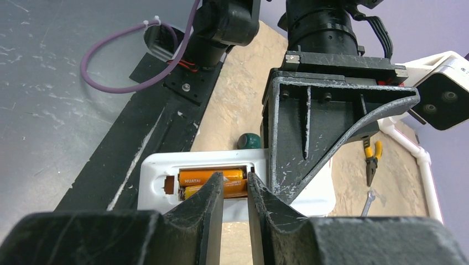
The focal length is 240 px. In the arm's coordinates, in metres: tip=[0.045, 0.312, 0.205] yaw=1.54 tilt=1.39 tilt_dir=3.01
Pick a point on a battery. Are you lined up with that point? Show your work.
Battery: pixel (192, 178)
Spot straight below the gripper: (232, 180)
Gap right in the picture: about -0.020 m
Gap up in the picture: about 0.003 m
Picture right, in the arm's axes = (cos(yaw), sin(yaw)) = (cos(1.54), sin(1.54)) = (0.031, 1.000)
Picture up, in the arm's axes = (-sin(yaw), cos(yaw)) = (-1.000, 0.031)
Move = gap right * picture right + gap up * picture up = -0.020 * (0.031, 1.000) + 0.003 * (-1.000, 0.031) = (-0.004, -0.020) m
Target = tip + move = (0.045, 0.312) + (-0.004, -0.020) = (0.041, 0.292) m
Length of the move = sqrt((-0.004)^2 + (-0.020)^2) = 0.02040 m
Lined up (within 0.02 m)? 0.02040 >= 0.02, so no
